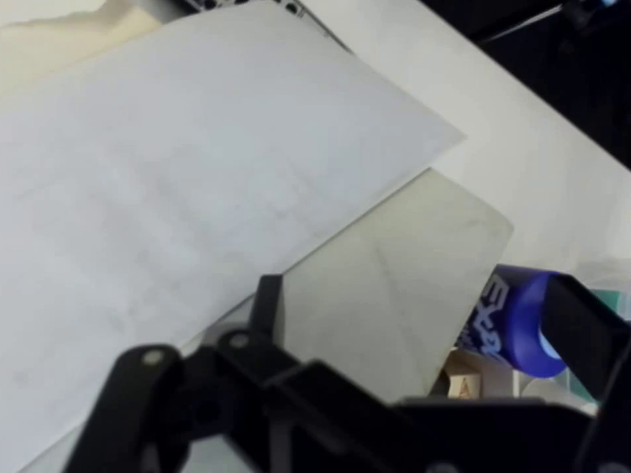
Input: Measure how far point (x=538, y=307) and point (x=123, y=167) are from each other. [centimeters] Format: JSON
Output: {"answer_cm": 19.2}
Input: Could you estimate how far point (x=549, y=205) is from the camera, in centimeters? Format: JSON
Output: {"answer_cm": 43.0}
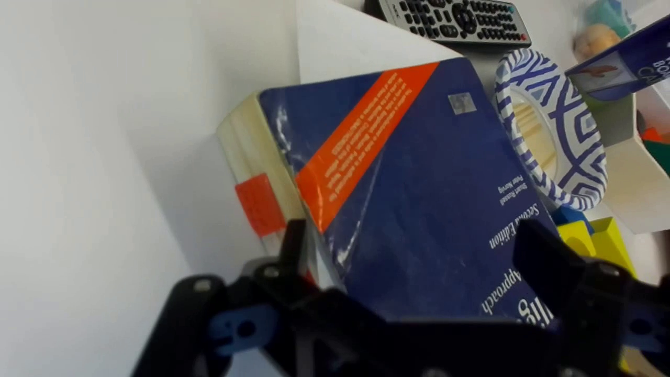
Input: Measure how far point (x=551, y=128) and point (x=620, y=75) are from each other. [centimeters] Format: JSON
Output: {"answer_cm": 7.2}
Input: Could you estimate how far point (x=97, y=181) is from the camera, in centimeters? Format: JSON
Output: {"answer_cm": 16.8}
